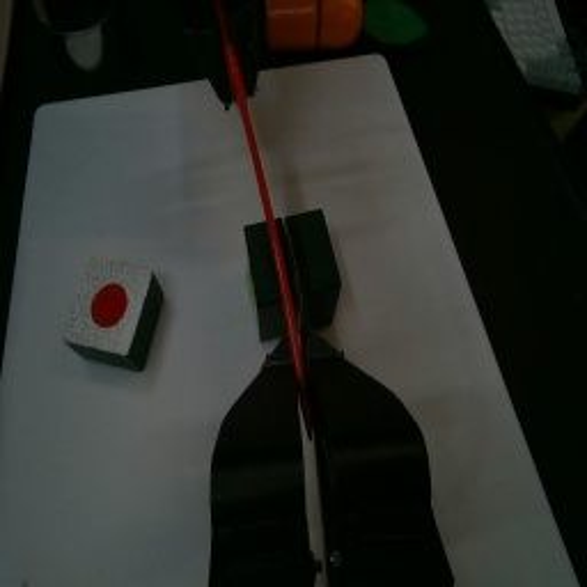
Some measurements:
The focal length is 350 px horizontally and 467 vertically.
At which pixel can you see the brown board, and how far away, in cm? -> not in this picture
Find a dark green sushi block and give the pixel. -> (312, 278)
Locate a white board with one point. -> (457, 301)
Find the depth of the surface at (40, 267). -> 20.9 centimetres
